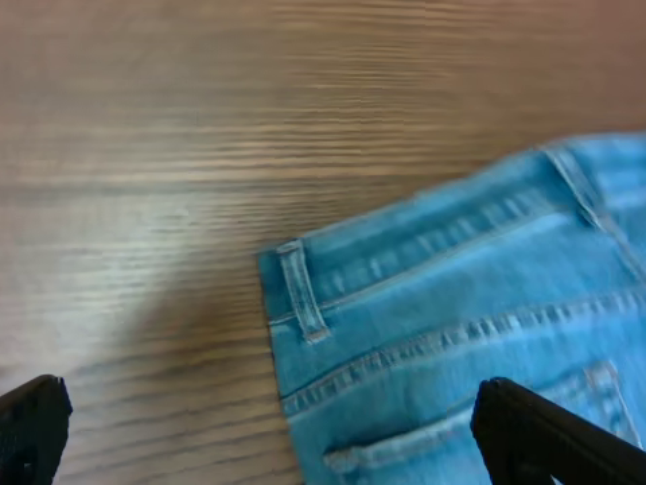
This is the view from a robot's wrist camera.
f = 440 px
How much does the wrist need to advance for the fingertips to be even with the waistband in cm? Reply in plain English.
In the pointing direction, the distance still to close between the jaws and the waistband is 16 centimeters.
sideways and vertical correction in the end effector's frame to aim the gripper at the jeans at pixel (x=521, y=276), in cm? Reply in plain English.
The sideways and vertical offset from the gripper's axis to the jeans at pixel (x=521, y=276) is 12 centimeters right and 3 centimeters down.
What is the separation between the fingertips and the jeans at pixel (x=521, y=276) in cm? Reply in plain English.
The straight-line distance between the gripper tips and the jeans is 16 centimeters.
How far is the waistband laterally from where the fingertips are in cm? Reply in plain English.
The left-right offset of the waistband with respect to the end effector is 18 centimeters right.
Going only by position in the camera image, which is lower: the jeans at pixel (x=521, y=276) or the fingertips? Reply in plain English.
The fingertips are lower in the camera image.
